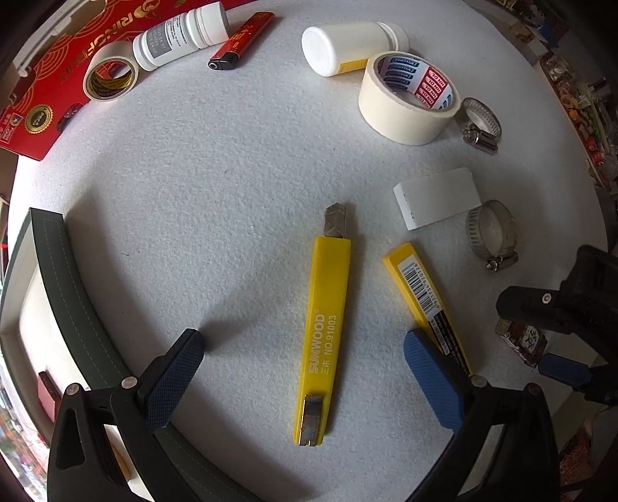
What depth would a depth sensor at the camera report for the thinner yellow blade case seen at (425,301)?
A) 71 mm
B) 112 mm
C) 177 mm
-> B) 112 mm
Depth to point (221,177), please.
A) 66 mm
B) 37 mm
C) 118 mm
-> C) 118 mm
Camera distance of the yellow utility knife seen at (322,340)?
A) 48 mm
B) 109 mm
C) 72 mm
-> B) 109 mm
Find the distance between point (232,221) and the camera.
A) 246 mm
B) 117 mm
-> B) 117 mm
Looking at this photo, what's the depth of point (252,347)?
A) 116 mm
B) 67 mm
C) 39 mm
D) 200 mm
-> A) 116 mm
